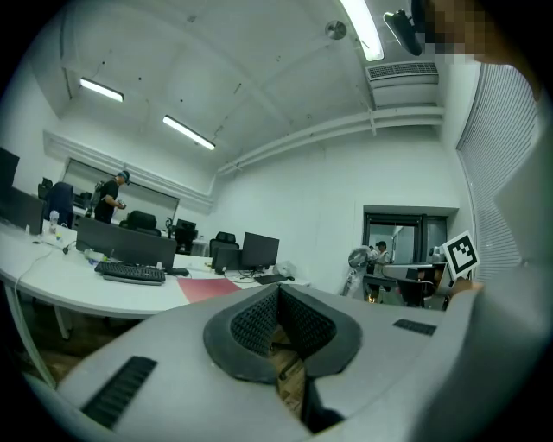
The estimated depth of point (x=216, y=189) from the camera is 401.0 centimetres.
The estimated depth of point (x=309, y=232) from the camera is 182.1 centimetres.
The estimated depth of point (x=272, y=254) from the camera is 169.5 centimetres.
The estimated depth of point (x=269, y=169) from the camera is 278.7 centimetres.
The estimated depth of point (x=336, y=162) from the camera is 181.5 centimetres.
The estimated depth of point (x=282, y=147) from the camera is 225.6 centimetres.
